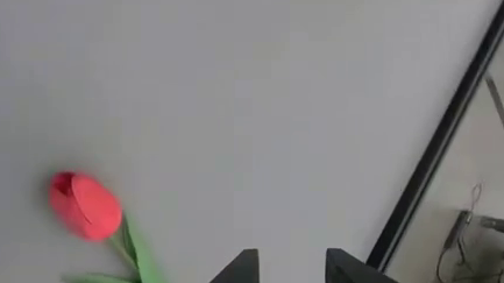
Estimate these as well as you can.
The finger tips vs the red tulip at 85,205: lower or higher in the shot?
Lower
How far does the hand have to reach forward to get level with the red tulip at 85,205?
4.1 inches
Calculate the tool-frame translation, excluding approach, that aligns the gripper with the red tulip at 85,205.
Left by 4.3 inches, then down by 1.0 inches
